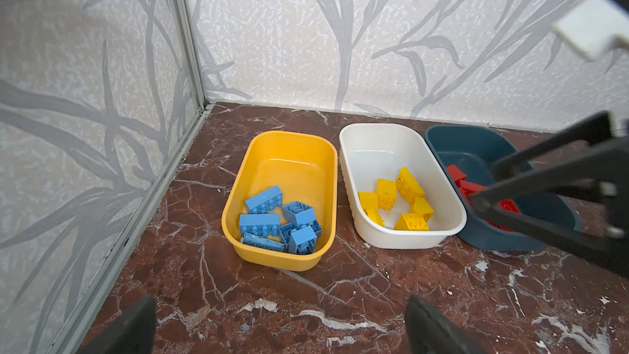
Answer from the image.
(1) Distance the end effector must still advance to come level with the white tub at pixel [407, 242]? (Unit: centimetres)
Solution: 22.3 cm
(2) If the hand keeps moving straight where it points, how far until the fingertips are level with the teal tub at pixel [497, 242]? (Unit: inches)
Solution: 8.8 in
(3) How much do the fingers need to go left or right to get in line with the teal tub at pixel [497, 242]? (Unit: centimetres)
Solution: right: 32.9 cm
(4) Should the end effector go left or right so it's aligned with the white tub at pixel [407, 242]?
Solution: right
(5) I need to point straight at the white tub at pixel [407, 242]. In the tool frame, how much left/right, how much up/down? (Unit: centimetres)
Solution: right: 19.3 cm / down: 17.1 cm
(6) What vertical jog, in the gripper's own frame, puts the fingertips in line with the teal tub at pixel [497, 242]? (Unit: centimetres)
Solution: down: 17.3 cm
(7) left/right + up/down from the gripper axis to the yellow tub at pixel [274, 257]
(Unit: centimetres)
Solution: left: 0.4 cm / down: 15.9 cm
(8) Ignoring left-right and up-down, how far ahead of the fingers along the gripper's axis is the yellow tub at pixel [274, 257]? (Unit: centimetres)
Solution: 18.6 cm
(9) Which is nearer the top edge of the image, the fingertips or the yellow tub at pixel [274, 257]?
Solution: the yellow tub at pixel [274, 257]
